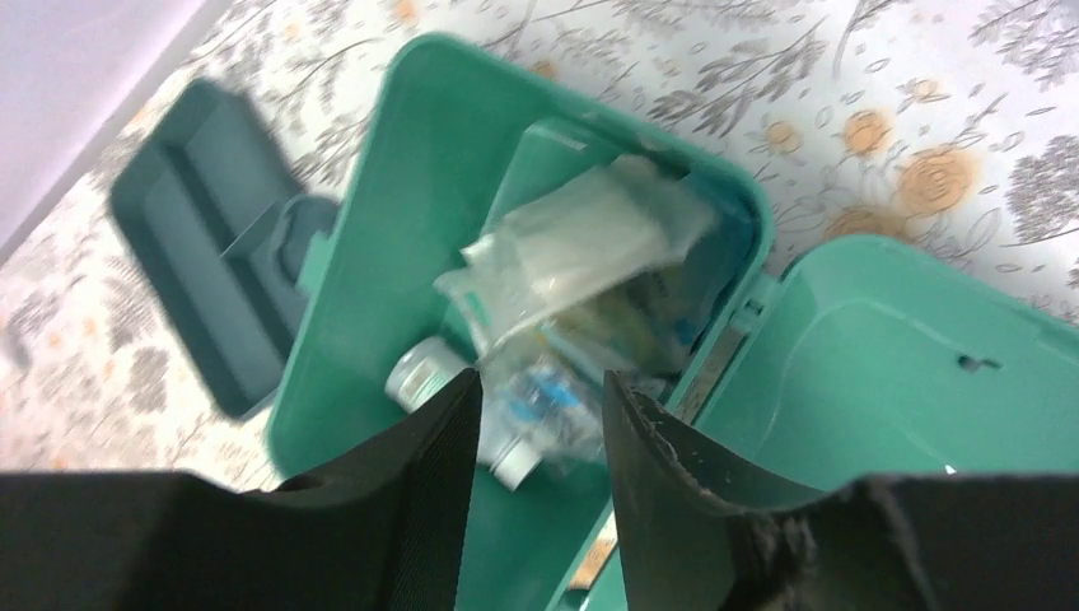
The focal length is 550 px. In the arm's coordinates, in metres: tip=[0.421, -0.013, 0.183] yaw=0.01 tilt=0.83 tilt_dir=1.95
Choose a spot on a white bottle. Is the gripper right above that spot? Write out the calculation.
White bottle: pixel (429, 365)
Spot straight below the gripper: (647, 316)
Offset right in the image ≈ -0.125 m
Offset up in the image ≈ -0.034 m
Image right, in the arm's axes = (cos(yaw), sin(yaw)) = (cos(0.01), sin(0.01)) = (1.000, 0.010)
Image up, in the arm's axes = (-sin(yaw), cos(yaw)) = (-0.010, 1.000)
Move = offset right · image right + offset up · image up = -0.125 · (1.000, 0.010) + (-0.034) · (-0.010, 1.000) = (-0.125, -0.035) m
Goal = tip + move = (0.421, -0.013) + (-0.125, -0.035) = (0.296, -0.048) m
Distance to move = √((-0.125)² + (-0.035)²) = 0.130 m
Lined up (within 0.02 m)? 0.130 ≥ 0.02, so no
